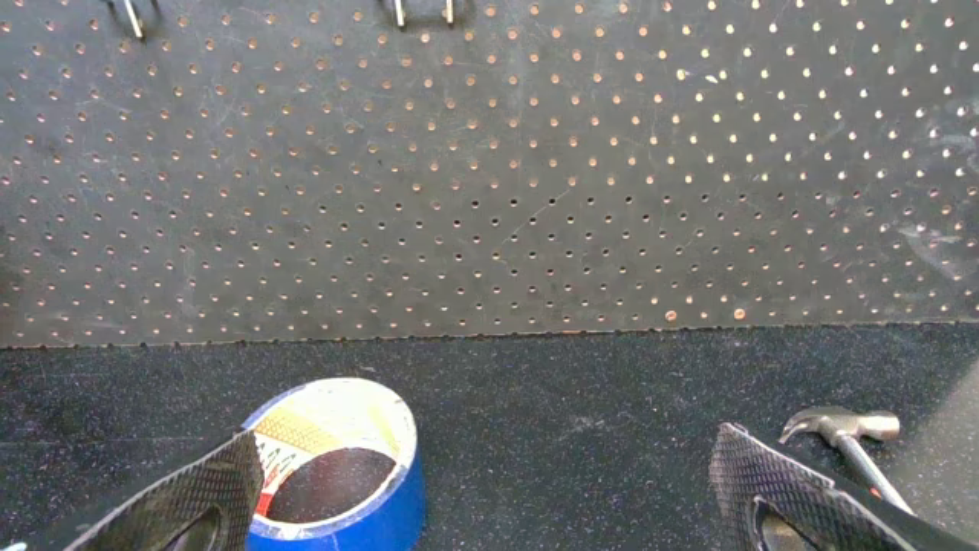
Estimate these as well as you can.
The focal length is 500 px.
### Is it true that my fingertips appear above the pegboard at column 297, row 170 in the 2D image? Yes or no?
No

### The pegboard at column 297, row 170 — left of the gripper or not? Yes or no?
Yes

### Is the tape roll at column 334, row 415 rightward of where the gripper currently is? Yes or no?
No

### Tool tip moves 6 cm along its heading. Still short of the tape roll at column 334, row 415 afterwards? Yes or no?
Yes

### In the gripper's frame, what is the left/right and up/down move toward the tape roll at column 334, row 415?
Left: 8.9 cm, down: 12.8 cm

